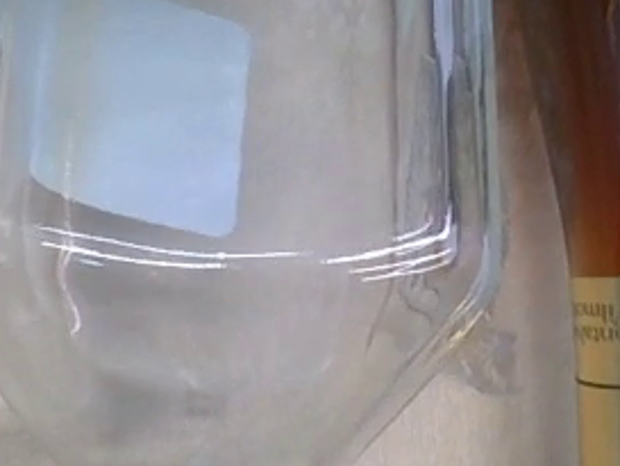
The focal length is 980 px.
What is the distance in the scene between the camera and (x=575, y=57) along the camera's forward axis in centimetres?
22.4

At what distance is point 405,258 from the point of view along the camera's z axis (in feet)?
0.426

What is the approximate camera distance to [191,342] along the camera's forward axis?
12.4 cm

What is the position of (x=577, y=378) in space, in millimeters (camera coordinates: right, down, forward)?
(62, 35, 231)

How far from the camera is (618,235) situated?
22.2cm

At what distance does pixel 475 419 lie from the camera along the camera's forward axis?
9.73 inches

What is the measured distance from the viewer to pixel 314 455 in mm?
128

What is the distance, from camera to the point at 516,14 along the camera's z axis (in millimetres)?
263

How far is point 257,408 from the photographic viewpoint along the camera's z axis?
4.92 inches

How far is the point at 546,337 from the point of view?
0.863 feet
